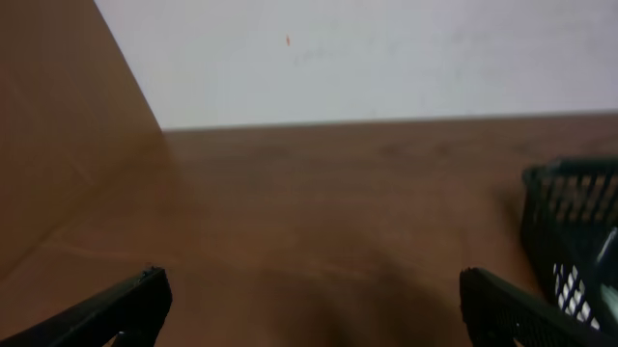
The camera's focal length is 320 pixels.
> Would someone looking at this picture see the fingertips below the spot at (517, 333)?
no
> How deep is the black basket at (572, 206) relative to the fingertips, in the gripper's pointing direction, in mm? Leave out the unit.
213
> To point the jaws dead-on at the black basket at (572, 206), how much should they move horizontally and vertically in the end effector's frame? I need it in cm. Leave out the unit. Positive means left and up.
-28.0, -10.6
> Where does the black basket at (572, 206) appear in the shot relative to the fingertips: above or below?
above
